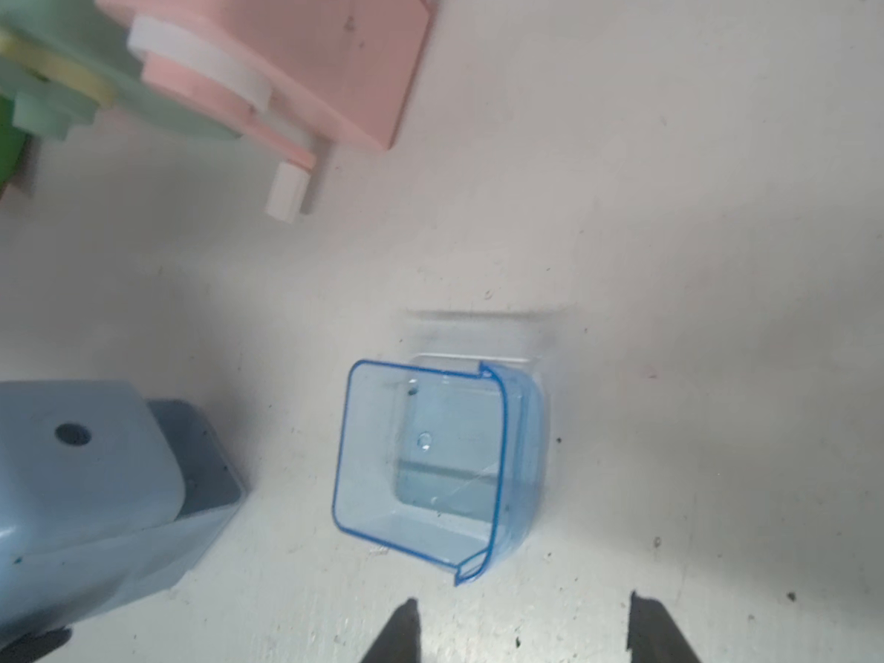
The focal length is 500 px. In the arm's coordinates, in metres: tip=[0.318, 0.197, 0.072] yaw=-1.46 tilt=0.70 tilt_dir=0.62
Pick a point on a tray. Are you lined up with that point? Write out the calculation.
Tray: pixel (436, 468)
Going straight down, the gripper lands at: (575, 541)
Offset right in the image ≈ -0.046 m
Offset up in the image ≈ 0.017 m
Image right, in the arm's axes = (cos(yaw), sin(yaw)) = (cos(-1.46), sin(-1.46)) = (0.111, -0.994)
Image up, in the arm's axes = (-sin(yaw), cos(yaw)) = (0.994, 0.111)
Move = offset right × image right + offset up × image up = -0.046 × (0.111, -0.994) + 0.017 × (0.994, 0.111) = (0.012, 0.048) m
Goal = tip + move = (0.318, 0.197) + (0.012, 0.048) = (0.330, 0.245) m
Distance to move = √(0.012² + 0.048²) = 0.049 m
Lined up (within 0.02 m)? 0.049 ≥ 0.02, so no
